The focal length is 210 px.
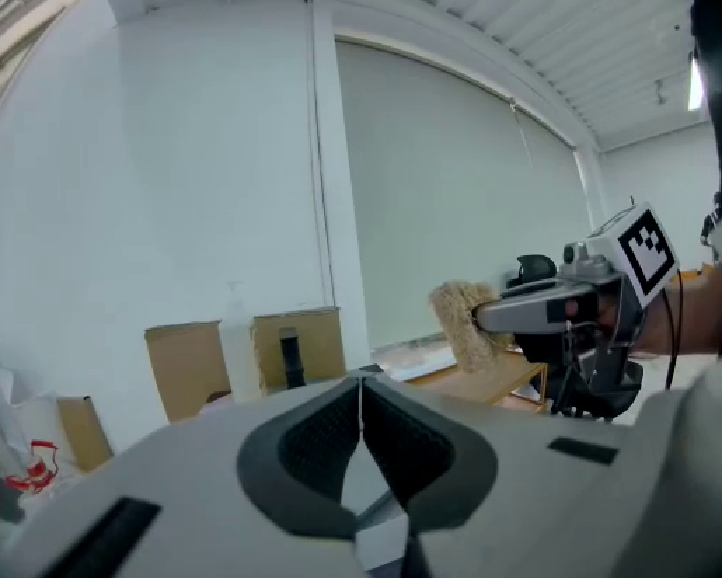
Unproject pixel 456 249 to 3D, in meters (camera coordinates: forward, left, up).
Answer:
(1.096, -0.526, 0.216)

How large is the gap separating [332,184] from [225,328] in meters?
0.54

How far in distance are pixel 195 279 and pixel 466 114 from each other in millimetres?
1905

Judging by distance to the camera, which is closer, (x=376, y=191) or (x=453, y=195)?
(x=376, y=191)

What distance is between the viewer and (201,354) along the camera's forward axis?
0.52m

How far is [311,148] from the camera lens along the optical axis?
0.64 metres

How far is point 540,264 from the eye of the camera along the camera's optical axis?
111.5 cm

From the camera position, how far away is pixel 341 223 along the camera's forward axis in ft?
2.17

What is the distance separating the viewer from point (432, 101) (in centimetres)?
107.3

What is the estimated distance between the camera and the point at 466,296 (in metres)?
0.18

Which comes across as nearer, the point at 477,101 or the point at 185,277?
the point at 185,277

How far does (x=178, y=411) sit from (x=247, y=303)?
1.391 ft

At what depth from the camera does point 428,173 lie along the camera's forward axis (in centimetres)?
103.7

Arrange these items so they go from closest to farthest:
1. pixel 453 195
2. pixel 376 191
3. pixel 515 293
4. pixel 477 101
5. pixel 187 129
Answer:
pixel 515 293 → pixel 187 129 → pixel 376 191 → pixel 453 195 → pixel 477 101

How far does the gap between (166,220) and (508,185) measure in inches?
77.53

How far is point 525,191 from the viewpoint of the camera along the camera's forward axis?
1380 millimetres

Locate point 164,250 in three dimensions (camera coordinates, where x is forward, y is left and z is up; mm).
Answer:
(496, 595, 109)

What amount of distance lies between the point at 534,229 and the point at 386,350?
5.139 feet

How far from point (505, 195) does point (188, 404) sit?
203.0 cm

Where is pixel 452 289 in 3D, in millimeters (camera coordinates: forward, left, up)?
(175, -79, -1)

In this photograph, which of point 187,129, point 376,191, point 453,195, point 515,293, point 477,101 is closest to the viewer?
point 515,293

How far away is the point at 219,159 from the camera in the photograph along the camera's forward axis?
54.1 centimetres

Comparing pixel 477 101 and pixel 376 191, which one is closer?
pixel 376 191
